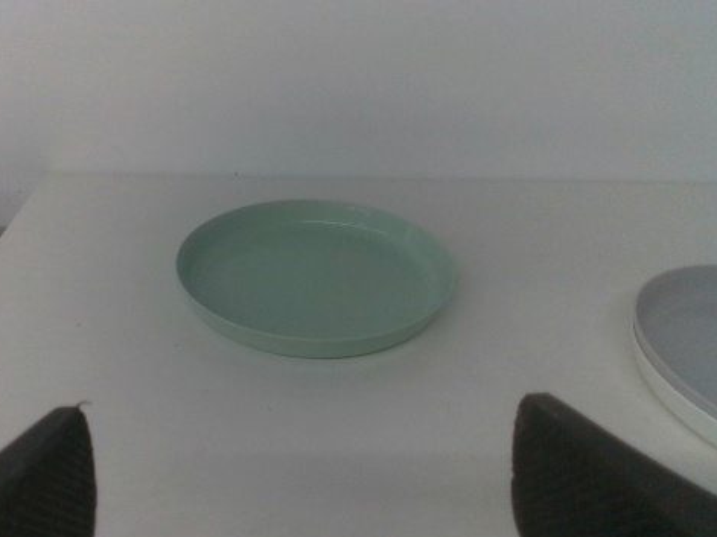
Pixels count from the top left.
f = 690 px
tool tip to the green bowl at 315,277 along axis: 0.345 meters
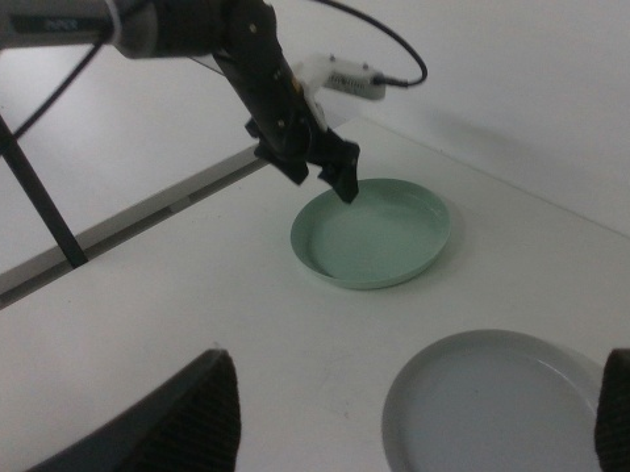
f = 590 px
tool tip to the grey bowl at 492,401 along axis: 0.332 meters
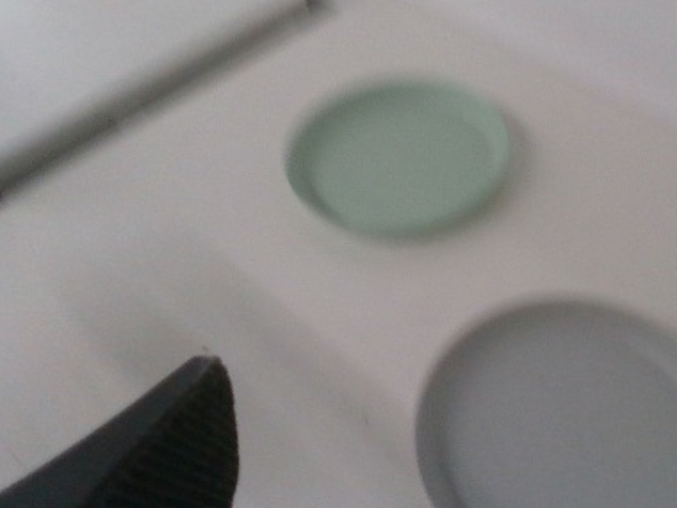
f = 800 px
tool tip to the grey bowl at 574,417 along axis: 0.314 meters
